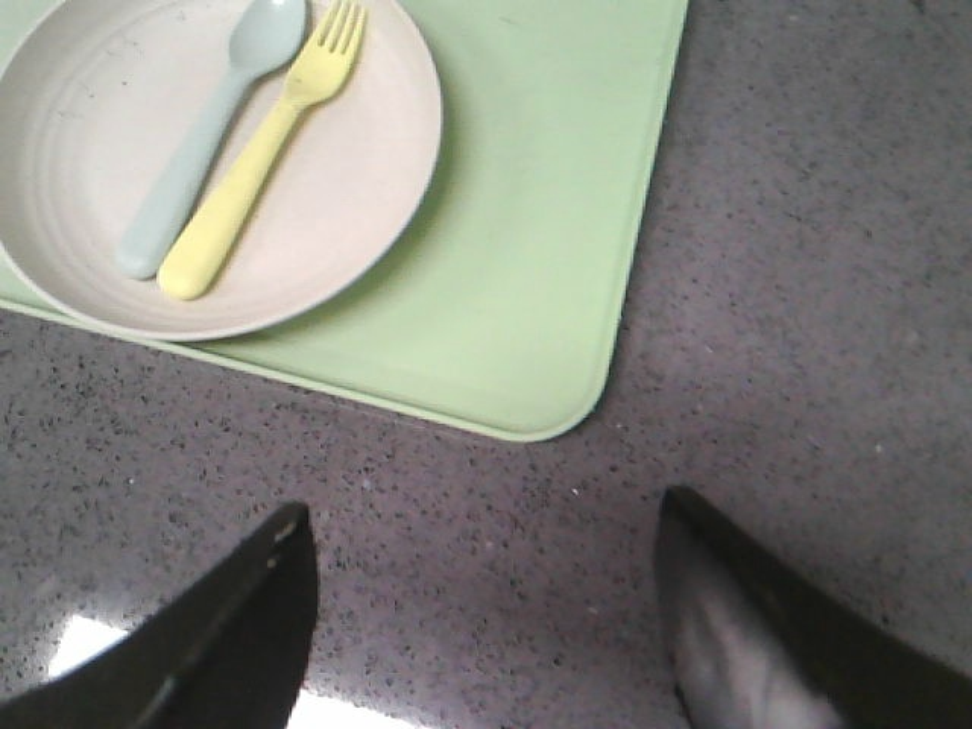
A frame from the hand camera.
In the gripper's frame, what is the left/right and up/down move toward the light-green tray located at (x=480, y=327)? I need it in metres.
In the gripper's own frame, pointing the fingers straight at the light-green tray located at (x=480, y=327) calls for a shift of 0.005 m to the left and 0.033 m down.
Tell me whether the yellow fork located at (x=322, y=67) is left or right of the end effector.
Left!
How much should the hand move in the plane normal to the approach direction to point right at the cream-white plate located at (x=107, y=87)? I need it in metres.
To center the cream-white plate located at (x=107, y=87) on the tool axis, the gripper moves 0.180 m to the left and 0.061 m up.
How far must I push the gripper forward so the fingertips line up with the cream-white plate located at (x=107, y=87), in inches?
10.8 in forward.
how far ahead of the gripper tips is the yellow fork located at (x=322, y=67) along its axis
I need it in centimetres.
About 27.8 cm.
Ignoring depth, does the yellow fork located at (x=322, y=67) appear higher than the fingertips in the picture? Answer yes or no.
Yes.
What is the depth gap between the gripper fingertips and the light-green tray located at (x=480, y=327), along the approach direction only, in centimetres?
The light-green tray located at (x=480, y=327) is 20.2 cm ahead.
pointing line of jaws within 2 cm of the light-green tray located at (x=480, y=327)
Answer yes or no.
No.
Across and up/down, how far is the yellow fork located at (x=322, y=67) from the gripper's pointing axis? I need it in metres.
The sideways and vertical offset from the gripper's axis to the yellow fork located at (x=322, y=67) is 0.080 m to the left and 0.070 m up.
